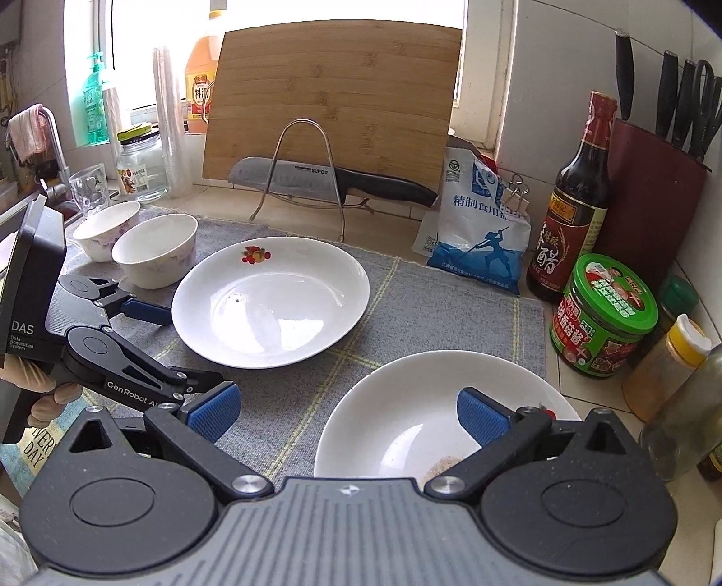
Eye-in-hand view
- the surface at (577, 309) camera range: 0.255 meters
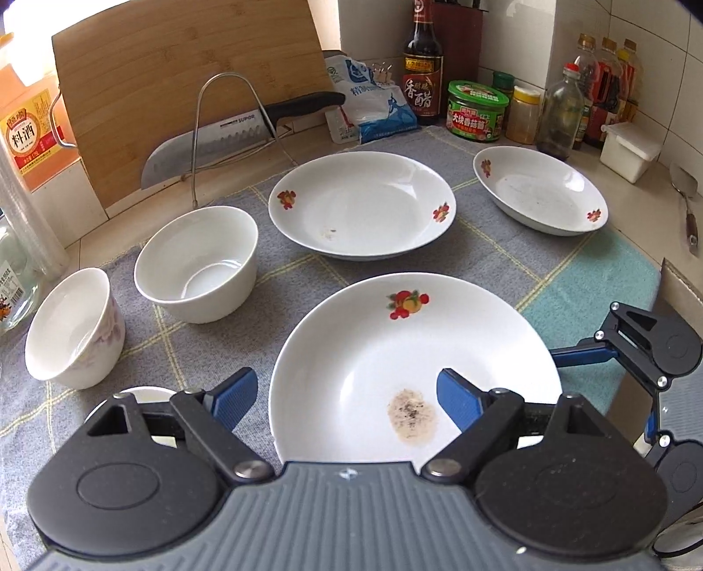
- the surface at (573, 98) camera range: 0.350 meters
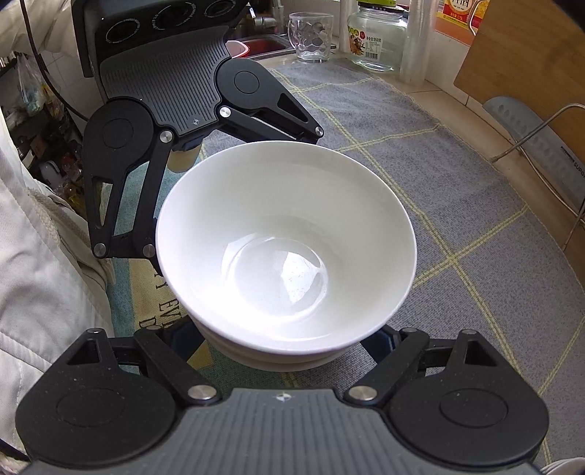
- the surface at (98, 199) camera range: 0.118 meters
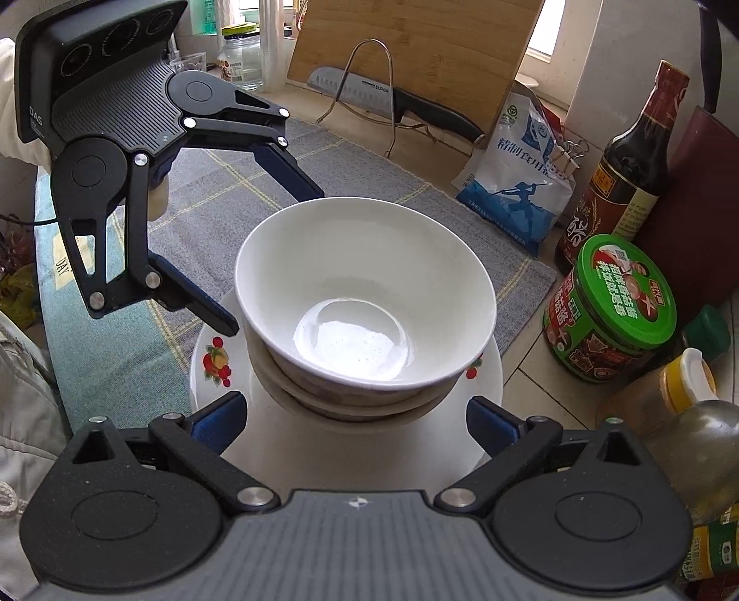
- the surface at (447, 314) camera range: 0.137 meters
